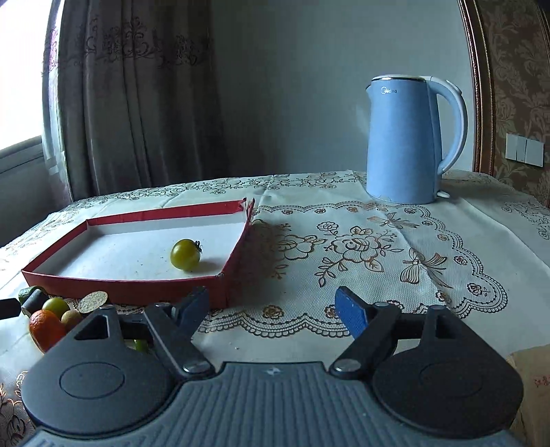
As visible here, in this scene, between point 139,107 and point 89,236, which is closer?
point 89,236

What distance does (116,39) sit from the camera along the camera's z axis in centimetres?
68.1

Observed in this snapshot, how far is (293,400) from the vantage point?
0.150ft

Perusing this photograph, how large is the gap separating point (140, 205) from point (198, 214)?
0.25 metres

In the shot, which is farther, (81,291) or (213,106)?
(213,106)

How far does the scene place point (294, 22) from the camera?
0.89 metres

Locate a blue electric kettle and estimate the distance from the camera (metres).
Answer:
(408, 141), 0.375 metres

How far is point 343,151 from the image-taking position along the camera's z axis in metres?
1.03

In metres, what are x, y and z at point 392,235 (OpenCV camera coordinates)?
(0.152, 0.008, 0.301)

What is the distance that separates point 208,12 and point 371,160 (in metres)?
1.37

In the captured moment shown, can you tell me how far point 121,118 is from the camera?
81.9 cm

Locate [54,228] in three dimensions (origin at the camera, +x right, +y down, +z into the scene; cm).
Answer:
(-54.8, -0.3, 47.7)

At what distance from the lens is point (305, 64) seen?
3.131 feet

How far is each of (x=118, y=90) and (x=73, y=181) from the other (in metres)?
0.40

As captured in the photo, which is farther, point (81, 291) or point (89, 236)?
point (89, 236)

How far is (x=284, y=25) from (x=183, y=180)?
0.90m

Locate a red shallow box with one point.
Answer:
(130, 283)

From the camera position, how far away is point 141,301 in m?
0.22

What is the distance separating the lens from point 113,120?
31.09 inches
